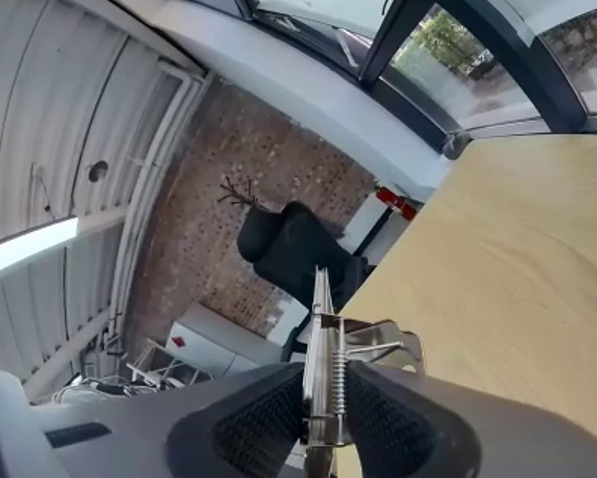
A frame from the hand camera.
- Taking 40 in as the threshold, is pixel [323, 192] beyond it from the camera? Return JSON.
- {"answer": true}
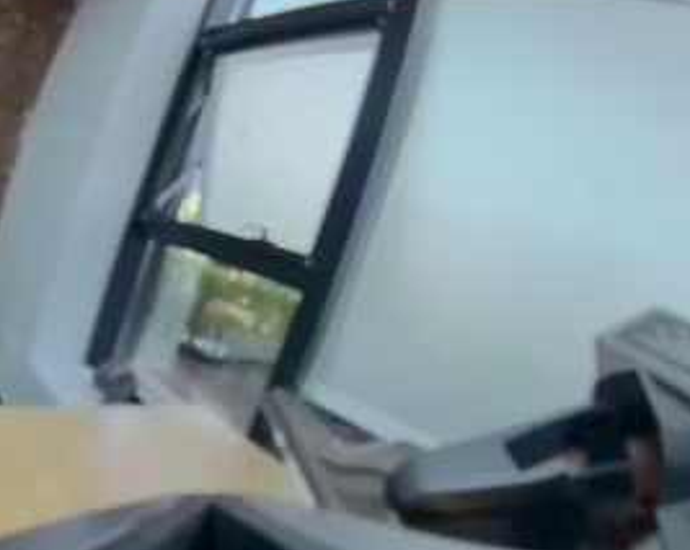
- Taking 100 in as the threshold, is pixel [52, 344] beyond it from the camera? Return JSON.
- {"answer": false}
